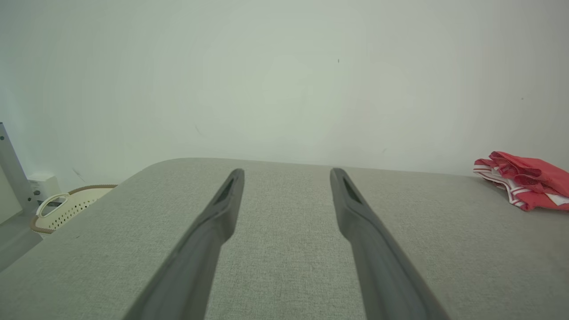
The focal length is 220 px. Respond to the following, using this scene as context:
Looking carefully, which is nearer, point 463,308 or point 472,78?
point 463,308

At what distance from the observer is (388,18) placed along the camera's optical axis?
21.30 inches

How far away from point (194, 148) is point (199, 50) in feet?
0.93

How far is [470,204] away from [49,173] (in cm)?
121.7

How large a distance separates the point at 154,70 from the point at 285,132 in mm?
412

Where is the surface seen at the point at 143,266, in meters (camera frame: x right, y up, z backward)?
(-0.154, -0.126, -0.236)

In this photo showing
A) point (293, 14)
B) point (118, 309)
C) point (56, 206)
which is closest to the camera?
point (118, 309)

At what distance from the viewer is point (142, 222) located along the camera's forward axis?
0.984ft

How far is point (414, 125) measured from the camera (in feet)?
2.05

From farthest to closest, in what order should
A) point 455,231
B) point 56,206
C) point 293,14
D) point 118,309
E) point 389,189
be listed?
point 56,206, point 293,14, point 389,189, point 455,231, point 118,309

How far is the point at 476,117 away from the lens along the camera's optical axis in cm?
61.0

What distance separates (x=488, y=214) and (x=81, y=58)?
103.9 centimetres

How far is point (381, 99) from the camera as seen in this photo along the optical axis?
1.991ft

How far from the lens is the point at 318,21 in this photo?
21.70 inches

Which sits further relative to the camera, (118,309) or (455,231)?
(455,231)

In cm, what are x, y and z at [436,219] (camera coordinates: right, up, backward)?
(23.4, -10.1, -32.1)

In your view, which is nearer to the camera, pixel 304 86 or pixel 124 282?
pixel 124 282

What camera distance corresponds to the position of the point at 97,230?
28.6 cm

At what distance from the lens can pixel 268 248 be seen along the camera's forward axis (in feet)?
0.85

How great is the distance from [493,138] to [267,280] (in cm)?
78.8

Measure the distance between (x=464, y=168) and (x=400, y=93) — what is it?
12.88 inches

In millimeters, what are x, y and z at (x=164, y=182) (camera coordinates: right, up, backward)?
(-221, -54, -403)

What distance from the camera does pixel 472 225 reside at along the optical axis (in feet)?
1.02
